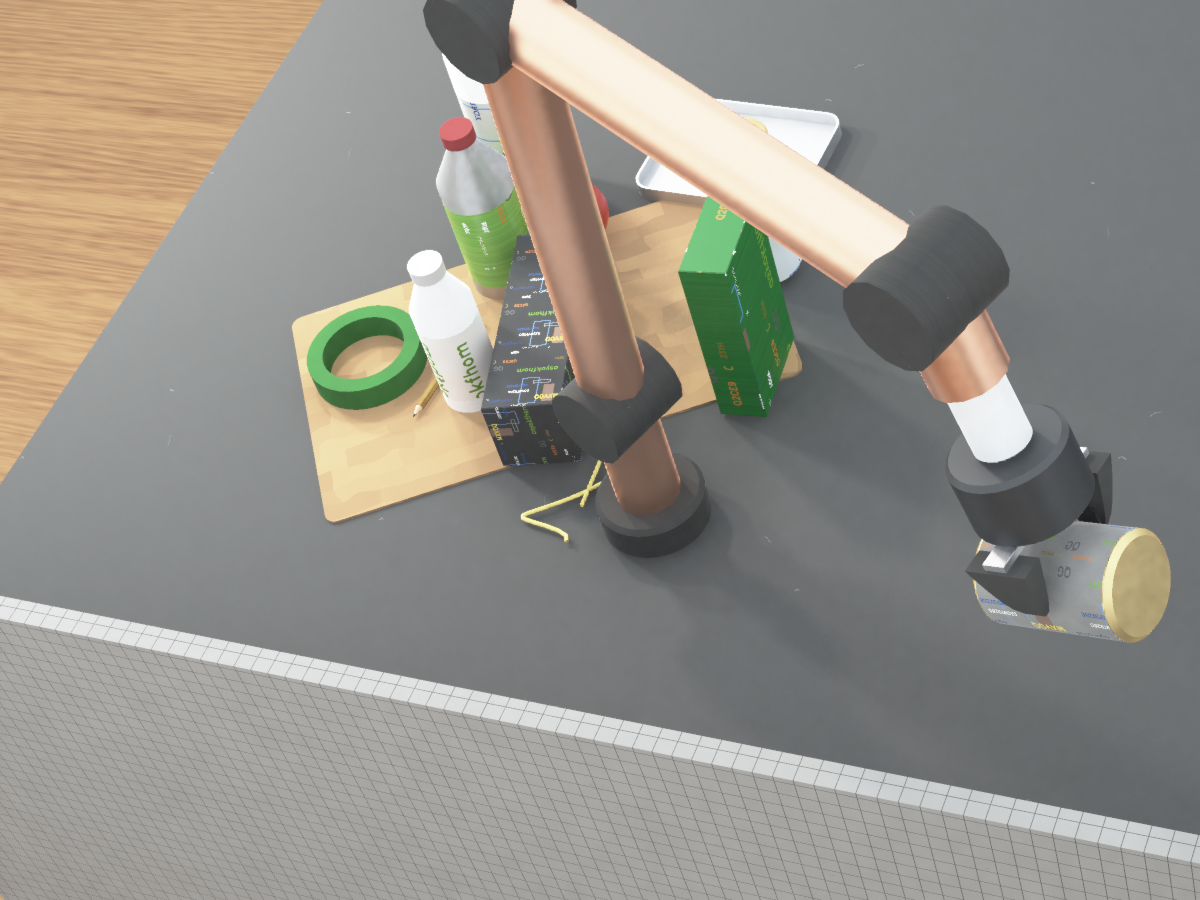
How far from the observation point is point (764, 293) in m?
2.128

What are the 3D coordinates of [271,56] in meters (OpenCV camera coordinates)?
(-0.490, -0.587, 3.836)

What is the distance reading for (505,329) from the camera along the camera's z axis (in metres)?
2.197

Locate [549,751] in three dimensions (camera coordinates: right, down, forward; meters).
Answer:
(-0.035, 0.211, 1.802)

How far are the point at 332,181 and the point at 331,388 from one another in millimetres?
313

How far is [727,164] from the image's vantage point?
1.601 m

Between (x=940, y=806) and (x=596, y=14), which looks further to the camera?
(x=596, y=14)

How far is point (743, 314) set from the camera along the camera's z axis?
6.832 feet

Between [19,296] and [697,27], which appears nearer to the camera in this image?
[697,27]

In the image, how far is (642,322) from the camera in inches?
89.39

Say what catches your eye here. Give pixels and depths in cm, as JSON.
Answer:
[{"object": "can", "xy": [1094, 583], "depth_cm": 163.5}, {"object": "bottle", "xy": [480, 205], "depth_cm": 224.9}]

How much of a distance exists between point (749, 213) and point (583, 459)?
1.995 ft

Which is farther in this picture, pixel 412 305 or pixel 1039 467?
pixel 412 305

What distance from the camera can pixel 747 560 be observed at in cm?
206.4

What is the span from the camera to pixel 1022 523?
161.5 cm

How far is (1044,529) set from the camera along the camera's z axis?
161.8cm

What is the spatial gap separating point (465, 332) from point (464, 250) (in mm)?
145

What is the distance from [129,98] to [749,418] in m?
1.943
